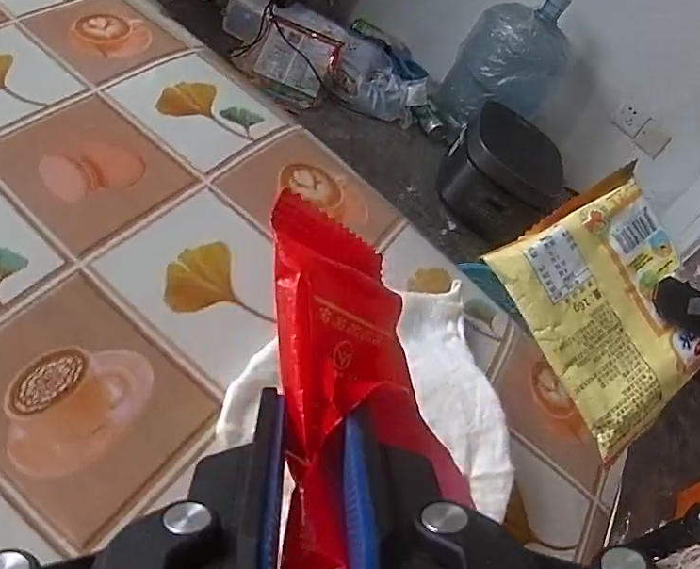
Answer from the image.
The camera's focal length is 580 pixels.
nearer the camera, the point at [207, 496] or the point at [458, 372]:
the point at [207, 496]
lens-to-point at [298, 451] distance:
4 in
the point at [479, 36] or the point at [220, 243] in front:
the point at [220, 243]
camera depth of the point at [144, 191]:
12 in
depth of the point at [425, 362]:
11 in
